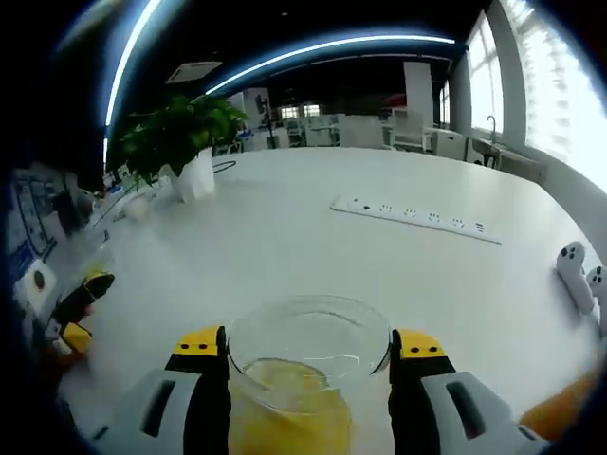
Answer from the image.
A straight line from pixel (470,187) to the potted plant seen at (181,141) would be 0.70 metres long.
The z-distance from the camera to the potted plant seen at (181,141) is 0.35 metres.
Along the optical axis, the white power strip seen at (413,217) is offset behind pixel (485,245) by 0.08 metres.
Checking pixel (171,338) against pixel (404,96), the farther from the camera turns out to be pixel (404,96).
